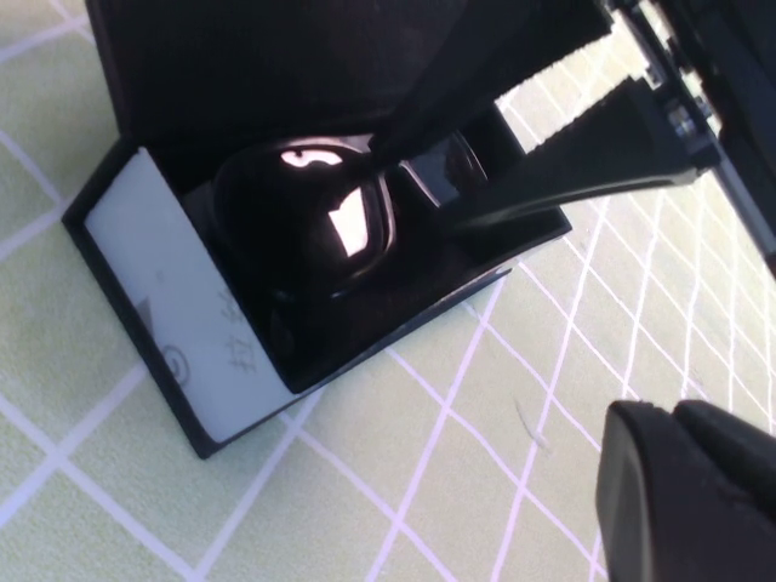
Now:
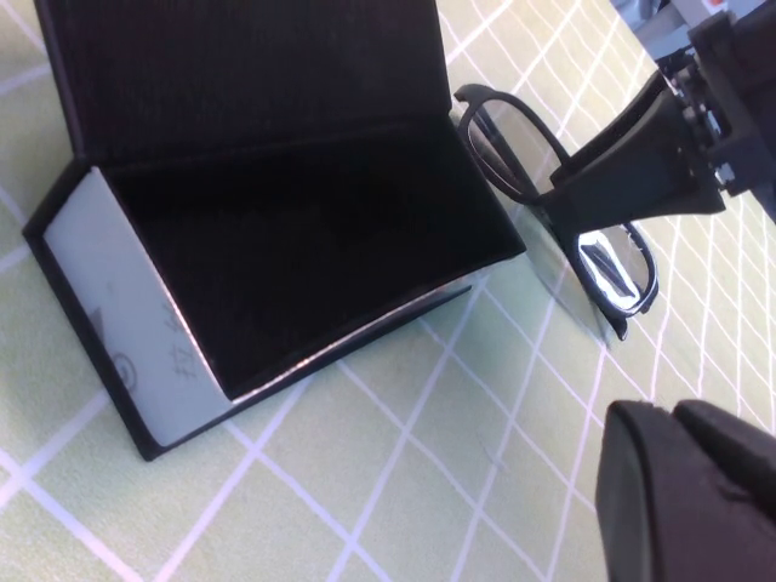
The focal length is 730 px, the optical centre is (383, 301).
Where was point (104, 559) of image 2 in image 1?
[147, 543]
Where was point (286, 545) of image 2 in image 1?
[332, 525]
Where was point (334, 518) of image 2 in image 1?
[378, 496]
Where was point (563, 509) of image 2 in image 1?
hidden
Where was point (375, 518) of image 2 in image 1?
[419, 496]
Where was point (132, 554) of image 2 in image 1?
[175, 537]
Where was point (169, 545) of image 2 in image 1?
[212, 526]
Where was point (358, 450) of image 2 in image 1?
[399, 426]
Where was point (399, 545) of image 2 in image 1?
[445, 523]
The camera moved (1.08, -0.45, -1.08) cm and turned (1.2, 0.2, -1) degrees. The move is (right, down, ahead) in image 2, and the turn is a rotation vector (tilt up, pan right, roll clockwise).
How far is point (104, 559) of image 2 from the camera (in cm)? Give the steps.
Match in image 1: (147, 543)
Lens distortion: small
Without the rotation = (147, 543) rotated by (-1.2, -0.2, 1) degrees = (138, 556)
Shift in x = 138 − 104 = 34 px
Pixels from centre = 138 − 383 = -245 px
Depth = (focal length × move right − pixels from centre × move ahead) ÷ shift = (730 × 1.08 − (-245) × (-1.08)) ÷ 34 = (788.4 − 264.6) ÷ 34 = 523.8 ÷ 34 = 15.4 cm
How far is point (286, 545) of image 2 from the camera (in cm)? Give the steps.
Match in image 1: (332, 525)
Lens distortion: small
Without the rotation = (332, 525) rotated by (-1.2, -0.2, 1) degrees = (325, 541)
Shift in x = 325 − 286 = 39 px
Pixels from centre = 325 − 383 = -58 px
Depth = (focal length × move right − pixels from centre × move ahead) ÷ shift = (730 × 1.08 − (-58) × (-1.08)) ÷ 39 = (788.4 − 62.64) ÷ 39 = 725.76 ÷ 39 = 18.6 cm
